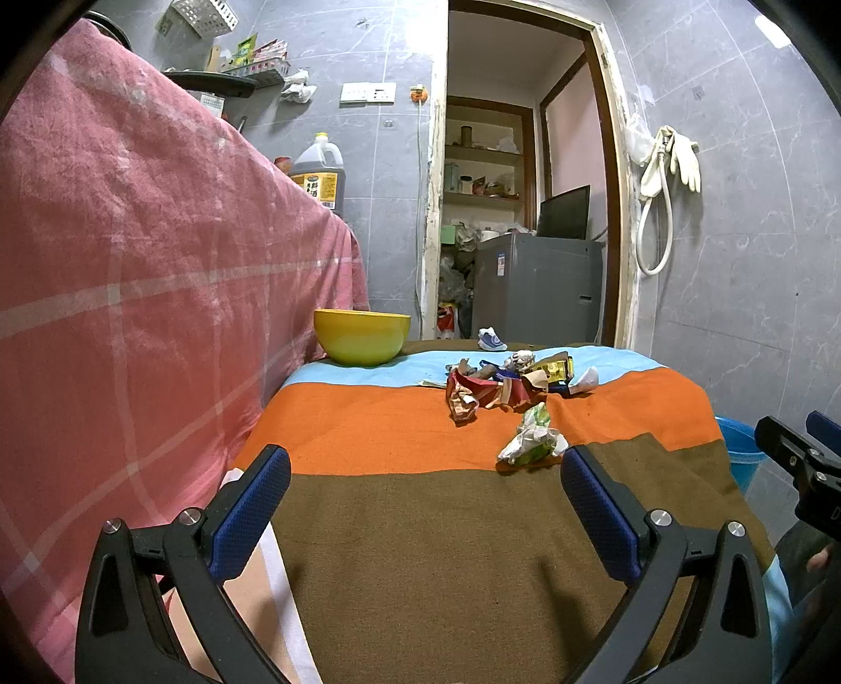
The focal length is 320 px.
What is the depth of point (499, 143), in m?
1.959
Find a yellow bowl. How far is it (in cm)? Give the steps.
Pixel: (355, 338)
Endpoints: (316, 335), (404, 341)
Size in the image = √((404 - 316)² + (341 - 335)²) = 88 px
Physical size ≈ 11.8 cm
Depth = focal length × physical size / size in the image = 320 × 11.8 / 88 = 42.9 cm
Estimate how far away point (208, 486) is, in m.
0.188
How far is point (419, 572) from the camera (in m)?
0.115
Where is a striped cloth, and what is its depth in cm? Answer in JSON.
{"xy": [167, 269], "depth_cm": 14.1}
